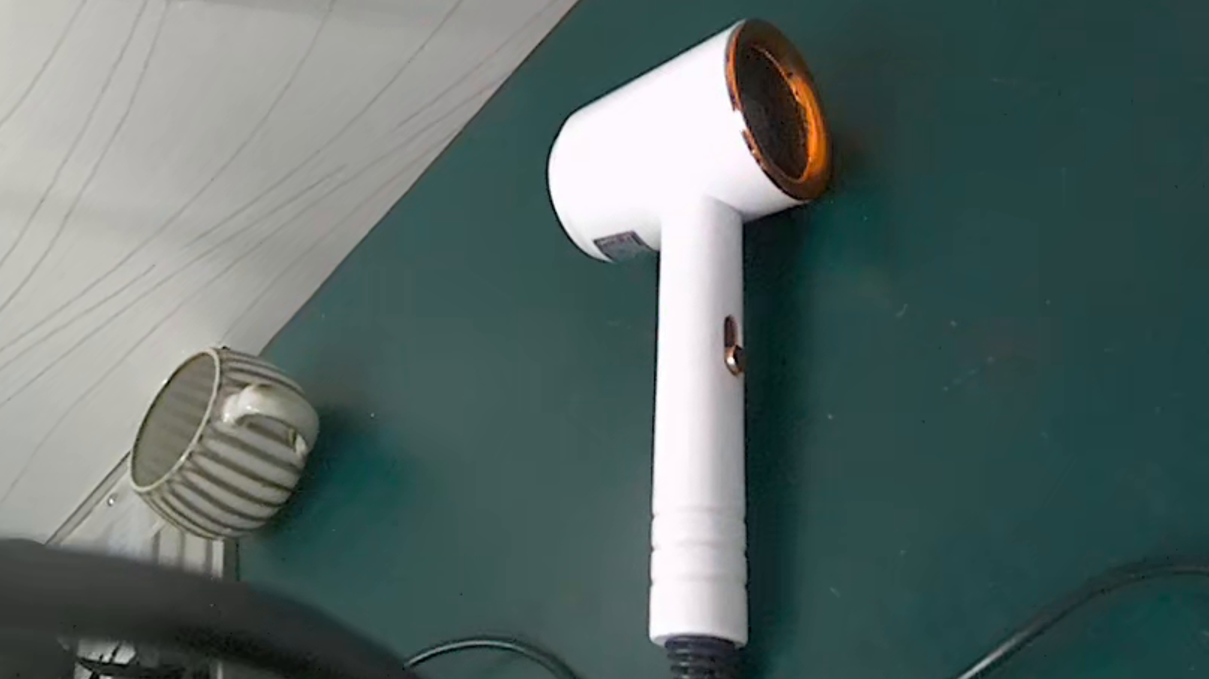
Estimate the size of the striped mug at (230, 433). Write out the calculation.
Actual size ≈ 10.4 cm
Edges: (170, 524), (274, 368)
Size in pixels = √((274 - 170)² + (524 - 368)²) = 187 px
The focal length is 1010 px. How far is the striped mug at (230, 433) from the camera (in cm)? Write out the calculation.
Depth = focal length × actual size / size in pixels = 1010 × 10.4 / 187 = 56.2 cm
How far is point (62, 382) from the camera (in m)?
0.75
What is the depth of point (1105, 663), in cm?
28.5
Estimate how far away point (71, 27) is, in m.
0.63
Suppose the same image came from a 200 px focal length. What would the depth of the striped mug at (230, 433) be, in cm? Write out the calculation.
Depth = focal length × actual size / size in pixels = 200 × 10.4 / 187 = 11.1 cm
